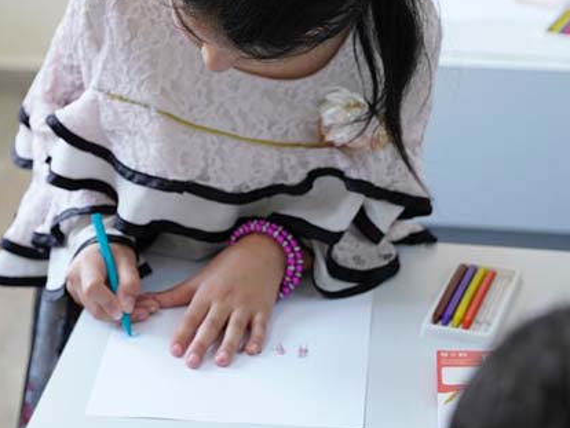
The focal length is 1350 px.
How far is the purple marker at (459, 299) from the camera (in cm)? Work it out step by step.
Edges: (474, 266), (442, 324)
Physical size parallel to the image plane ≈ 6.2 cm
Size in pixels = √((474 − 442)² + (324 − 266)²) = 66 px
Distance = focal length × physical size / size in pixels = 1350 × 6.2 / 66 = 126.8 cm
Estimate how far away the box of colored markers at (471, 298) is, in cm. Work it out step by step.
Edges: (424, 330), (518, 274)
Physical size parallel to the image plane ≈ 10.1 cm
Size in pixels = √((518 − 424)² + (330 − 274)²) = 109 px
Distance = focal length × physical size / size in pixels = 1350 × 10.1 / 109 = 125.1 cm
